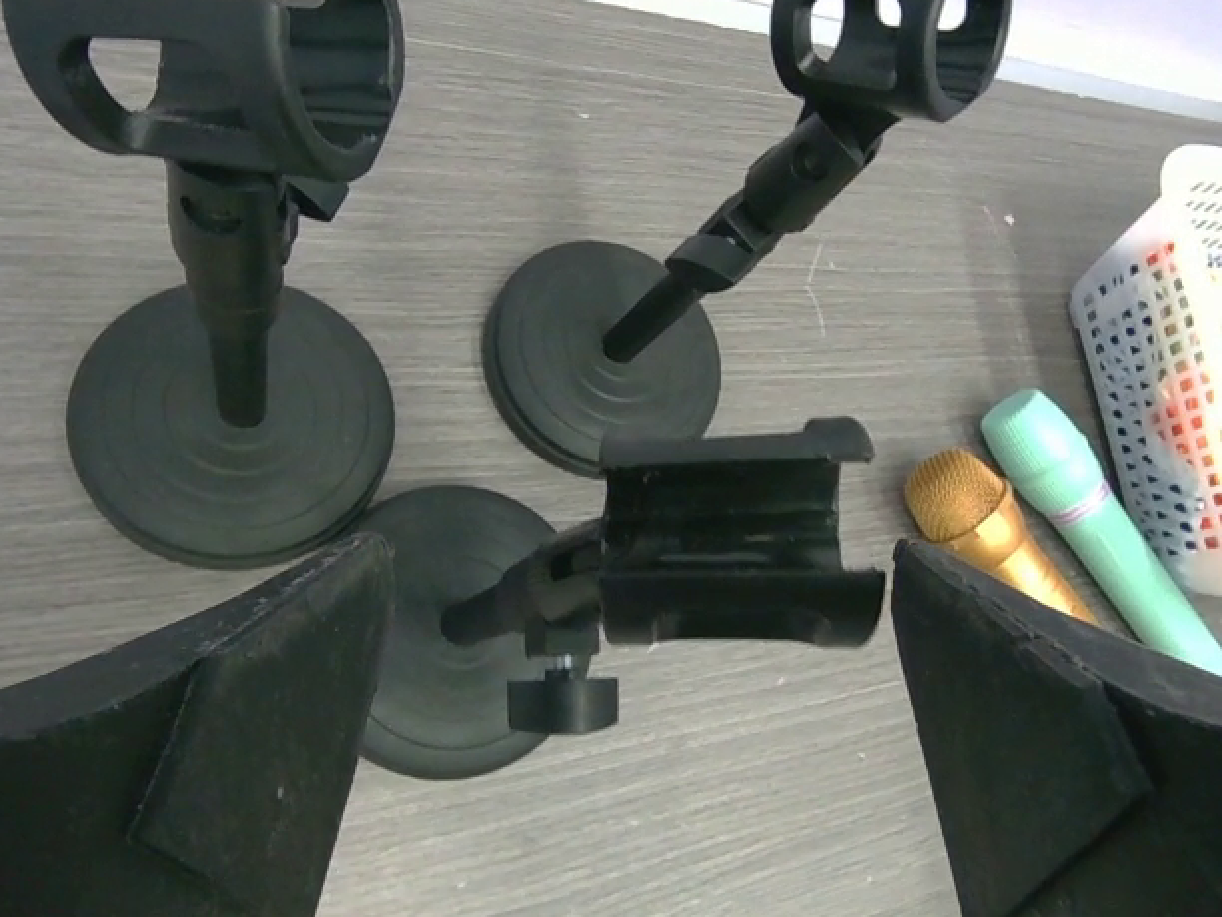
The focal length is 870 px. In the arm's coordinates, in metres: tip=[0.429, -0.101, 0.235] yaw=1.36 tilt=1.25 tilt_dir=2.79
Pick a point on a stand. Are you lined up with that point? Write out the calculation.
Stand: at (600, 334)
Going straight down, the gripper lands at: (640, 553)
Gap right in the picture: about 0.056 m, ignoring height (the point only appears left of the landing spot because of the viewpoint)
Gap up in the picture: about 0.143 m
Picture right, in the arm's axes = (cos(yaw), sin(yaw)) = (cos(1.36), sin(1.36)) = (0.209, 0.978)
Picture up, in the arm's axes = (-sin(yaw), cos(yaw)) = (-0.978, 0.209)
Move = gap right * picture right + gap up * picture up = 0.056 * (0.209, 0.978) + 0.143 * (-0.978, 0.209) = (-0.128, 0.085) m
Target = tip + move = (0.429, -0.101) + (-0.128, 0.085) = (0.301, -0.016) m
Length of the move = sqrt((-0.128)^2 + 0.085^2) = 0.154 m
Lined up (within 0.02 m)? 0.154 >= 0.02, so no
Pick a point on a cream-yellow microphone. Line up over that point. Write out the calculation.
Cream-yellow microphone: at (957, 496)
Going straight down, the gripper lands at: (640, 553)
Gap right in the picture: about 0.233 m
Gap up in the picture: about 0.087 m
Picture right, in the arm's axes = (cos(yaw), sin(yaw)) = (cos(1.36), sin(1.36)) = (0.209, 0.978)
Picture up, in the arm's axes = (-sin(yaw), cos(yaw)) = (-0.978, 0.209)
Move = gap right * picture right + gap up * picture up = 0.233 * (0.209, 0.978) + 0.087 * (-0.978, 0.209) = (-0.036, 0.246) m
Target = tip + move = (0.429, -0.101) + (-0.036, 0.246) = (0.393, 0.145) m
Length of the move = sqrt((-0.036)^2 + 0.246^2) = 0.249 m
Lined up to begin with (within 0.02 m)? 0.249 >= 0.02, so no
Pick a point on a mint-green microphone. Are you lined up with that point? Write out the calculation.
Mint-green microphone: at (1045, 456)
Going straight down, the gripper lands at: (640, 553)
Gap right in the picture: about 0.298 m
Gap up in the picture: about 0.117 m
Picture right, in the arm's axes = (cos(yaw), sin(yaw)) = (cos(1.36), sin(1.36)) = (0.209, 0.978)
Picture up, in the arm's axes = (-sin(yaw), cos(yaw)) = (-0.978, 0.209)
Move = gap right * picture right + gap up * picture up = 0.298 * (0.209, 0.978) + 0.117 * (-0.978, 0.209) = (-0.052, 0.316) m
Target = tip + move = (0.429, -0.101) + (-0.052, 0.316) = (0.377, 0.215) m
Length of the move = sqrt((-0.052)^2 + 0.316^2) = 0.320 m
Lined up (within 0.02 m)? 0.320 >= 0.02, so no
